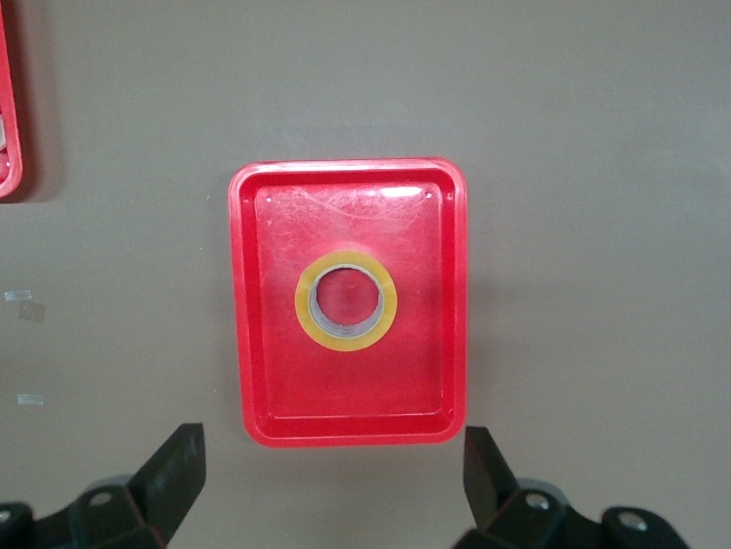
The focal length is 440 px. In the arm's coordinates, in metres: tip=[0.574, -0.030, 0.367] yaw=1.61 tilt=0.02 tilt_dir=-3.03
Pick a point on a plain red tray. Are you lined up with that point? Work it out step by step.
Plain red tray: pixel (394, 212)
Going straight down, the gripper lands at: (356, 295)
Offset right in the image ≈ 0.046 m
Offset up in the image ≈ 0.099 m
Image right, in the arm's axes = (cos(yaw), sin(yaw)) = (cos(1.61), sin(1.61)) = (-0.039, 0.999)
Image up, in the arm's axes = (-sin(yaw), cos(yaw)) = (-0.999, -0.039)
Move = offset right × image right + offset up × image up = 0.046 × (-0.039, 0.999) + 0.099 × (-0.999, -0.039) = (-0.101, 0.042) m
Goal = tip + move = (0.574, -0.030) + (-0.101, 0.042) = (0.473, 0.012) m
Length of the move = √((-0.101)² + 0.042²) = 0.109 m
Lined up (within 0.02 m)? 0.109 ≥ 0.02, so no
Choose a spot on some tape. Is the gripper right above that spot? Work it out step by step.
Tape: pixel (336, 336)
Going straight down, the gripper lands at: (356, 295)
Offset right in the image ≈ -0.022 m
Offset up in the image ≈ -0.037 m
Image right, in the arm's axes = (cos(yaw), sin(yaw)) = (cos(1.61), sin(1.61)) = (-0.039, 0.999)
Image up, in the arm's axes = (-sin(yaw), cos(yaw)) = (-0.999, -0.039)
Move = offset right × image right + offset up × image up = -0.022 × (-0.039, 0.999) + (-0.037) × (-0.999, -0.039) = (0.038, -0.021) m
Goal = tip + move = (0.574, -0.030) + (0.038, -0.021) = (0.612, -0.051) m
Length of the move = √(0.038² + (-0.021)²) = 0.043 m
Lined up (within 0.02 m)? 0.043 ≥ 0.02, so no
